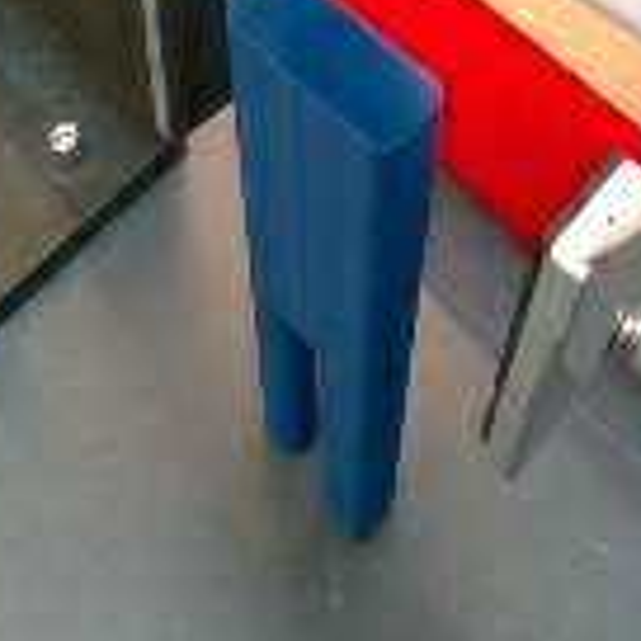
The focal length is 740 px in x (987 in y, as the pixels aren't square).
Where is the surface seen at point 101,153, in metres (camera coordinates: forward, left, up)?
(0.241, 0.072, 0.041)

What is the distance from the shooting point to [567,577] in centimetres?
18.2

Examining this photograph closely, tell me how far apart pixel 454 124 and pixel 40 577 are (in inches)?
6.11

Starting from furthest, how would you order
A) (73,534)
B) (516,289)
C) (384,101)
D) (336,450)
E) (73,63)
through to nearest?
(73,63) → (516,289) → (73,534) → (336,450) → (384,101)

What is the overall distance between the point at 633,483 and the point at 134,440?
5.25 inches

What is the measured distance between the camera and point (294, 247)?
139 mm

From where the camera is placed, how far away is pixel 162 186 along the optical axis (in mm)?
244

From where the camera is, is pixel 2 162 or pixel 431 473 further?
pixel 2 162

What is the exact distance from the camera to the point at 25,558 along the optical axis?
0.184m

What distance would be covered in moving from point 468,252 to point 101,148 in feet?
0.397

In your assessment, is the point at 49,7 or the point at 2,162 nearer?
the point at 2,162

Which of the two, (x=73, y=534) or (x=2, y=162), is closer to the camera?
(x=73, y=534)

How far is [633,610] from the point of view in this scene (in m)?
0.178

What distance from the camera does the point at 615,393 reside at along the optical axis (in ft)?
0.676

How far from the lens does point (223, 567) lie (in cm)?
18.3

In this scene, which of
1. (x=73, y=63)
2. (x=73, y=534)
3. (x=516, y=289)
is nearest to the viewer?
(x=73, y=534)

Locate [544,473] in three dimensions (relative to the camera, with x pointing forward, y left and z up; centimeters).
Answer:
(19.5, -5.9, -3.1)

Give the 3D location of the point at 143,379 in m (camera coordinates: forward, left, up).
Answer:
(0.209, 0.051, -0.013)

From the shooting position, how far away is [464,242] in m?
0.232

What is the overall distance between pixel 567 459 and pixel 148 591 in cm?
11.2

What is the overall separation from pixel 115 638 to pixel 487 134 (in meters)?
0.148

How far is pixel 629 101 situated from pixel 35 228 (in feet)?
0.557

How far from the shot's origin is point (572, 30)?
0.198 metres
